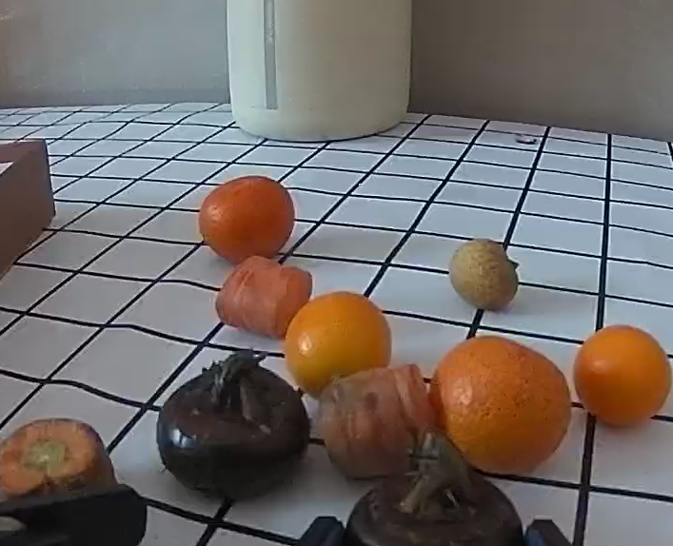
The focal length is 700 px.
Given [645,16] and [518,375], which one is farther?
[645,16]

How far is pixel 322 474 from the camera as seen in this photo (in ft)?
0.651

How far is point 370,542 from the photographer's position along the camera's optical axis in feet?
0.441

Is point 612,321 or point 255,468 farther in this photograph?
point 612,321

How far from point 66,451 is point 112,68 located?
589 millimetres

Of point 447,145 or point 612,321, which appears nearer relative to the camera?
point 612,321

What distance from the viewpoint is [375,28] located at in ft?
1.555

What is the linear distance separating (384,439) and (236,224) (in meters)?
0.156

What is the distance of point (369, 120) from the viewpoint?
19.72 inches

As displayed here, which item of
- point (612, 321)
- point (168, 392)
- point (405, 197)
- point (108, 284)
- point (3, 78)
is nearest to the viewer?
point (168, 392)

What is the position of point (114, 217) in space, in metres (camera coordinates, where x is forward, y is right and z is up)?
(0.396, -0.128, 0.034)

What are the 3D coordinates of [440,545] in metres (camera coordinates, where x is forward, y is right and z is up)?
(0.130, 0.020, -0.053)

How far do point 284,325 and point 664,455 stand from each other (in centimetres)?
14.0

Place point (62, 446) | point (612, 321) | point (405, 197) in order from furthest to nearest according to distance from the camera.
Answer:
point (405, 197), point (612, 321), point (62, 446)

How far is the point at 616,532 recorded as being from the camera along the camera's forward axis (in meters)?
0.171

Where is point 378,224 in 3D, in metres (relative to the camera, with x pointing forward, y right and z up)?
(0.364, 0.021, 0.025)

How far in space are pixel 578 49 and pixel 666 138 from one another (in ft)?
0.334

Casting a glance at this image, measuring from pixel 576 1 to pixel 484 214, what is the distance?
25.5 cm

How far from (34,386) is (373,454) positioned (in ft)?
0.457

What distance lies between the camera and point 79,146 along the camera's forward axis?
53.8cm

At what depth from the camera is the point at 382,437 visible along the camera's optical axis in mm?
182

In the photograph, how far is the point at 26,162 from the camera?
35.5cm

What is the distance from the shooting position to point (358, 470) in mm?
187
